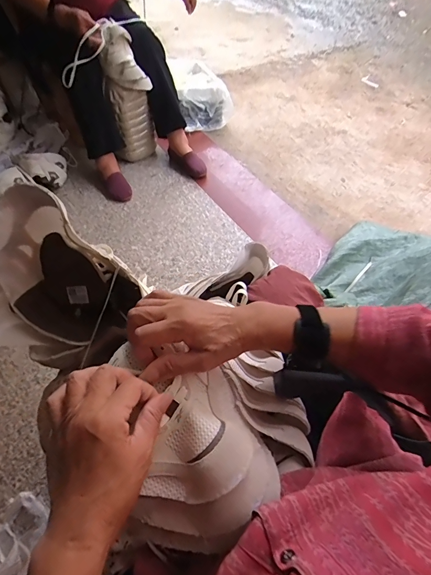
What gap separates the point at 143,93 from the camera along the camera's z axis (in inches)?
47.62

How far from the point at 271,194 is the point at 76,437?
116.9 centimetres

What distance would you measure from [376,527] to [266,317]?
0.190m

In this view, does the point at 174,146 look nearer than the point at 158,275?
No

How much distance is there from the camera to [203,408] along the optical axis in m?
0.332

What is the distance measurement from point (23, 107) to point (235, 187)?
1.157m

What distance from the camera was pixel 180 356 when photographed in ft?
1.051

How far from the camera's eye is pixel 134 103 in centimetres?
122.5

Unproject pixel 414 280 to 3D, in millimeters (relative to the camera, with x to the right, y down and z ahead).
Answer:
(508, -18, 841)

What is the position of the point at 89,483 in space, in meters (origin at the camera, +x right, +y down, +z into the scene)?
(-0.091, 0.142, 0.239)

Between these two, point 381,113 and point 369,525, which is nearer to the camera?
point 369,525

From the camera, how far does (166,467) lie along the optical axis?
306 millimetres

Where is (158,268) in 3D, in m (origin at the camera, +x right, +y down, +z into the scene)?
(-0.183, -0.061, 1.058)

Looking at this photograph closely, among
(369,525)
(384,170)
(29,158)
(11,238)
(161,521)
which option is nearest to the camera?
(369,525)

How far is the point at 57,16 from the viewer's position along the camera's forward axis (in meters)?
1.075

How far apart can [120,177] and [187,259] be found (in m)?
0.469

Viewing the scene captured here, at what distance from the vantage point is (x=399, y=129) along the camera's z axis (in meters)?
1.777

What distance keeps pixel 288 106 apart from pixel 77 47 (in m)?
1.170

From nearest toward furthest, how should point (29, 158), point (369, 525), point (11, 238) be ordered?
point (369, 525)
point (11, 238)
point (29, 158)

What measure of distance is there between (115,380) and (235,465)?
13.1 centimetres

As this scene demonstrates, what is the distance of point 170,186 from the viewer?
129.9cm

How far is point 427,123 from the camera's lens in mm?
1845
